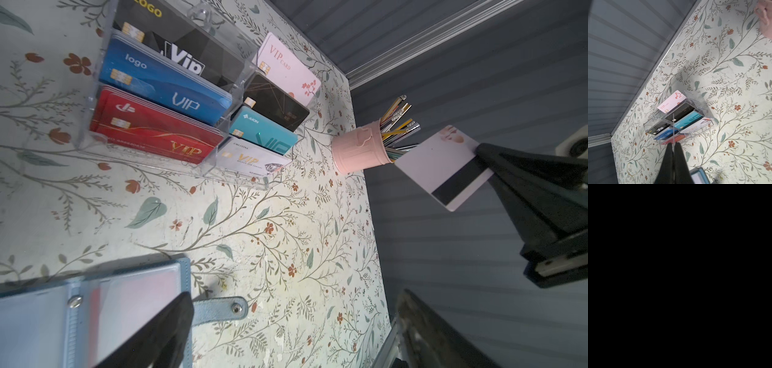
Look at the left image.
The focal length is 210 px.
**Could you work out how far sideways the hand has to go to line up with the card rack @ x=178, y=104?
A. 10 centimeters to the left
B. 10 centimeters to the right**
A

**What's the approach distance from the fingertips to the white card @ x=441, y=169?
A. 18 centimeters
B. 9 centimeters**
B

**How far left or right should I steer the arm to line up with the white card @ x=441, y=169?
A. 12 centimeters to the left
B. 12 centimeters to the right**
B

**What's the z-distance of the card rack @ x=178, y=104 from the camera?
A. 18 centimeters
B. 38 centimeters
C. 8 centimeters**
A

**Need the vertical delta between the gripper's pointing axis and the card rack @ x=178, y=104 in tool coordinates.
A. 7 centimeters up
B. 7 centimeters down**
A

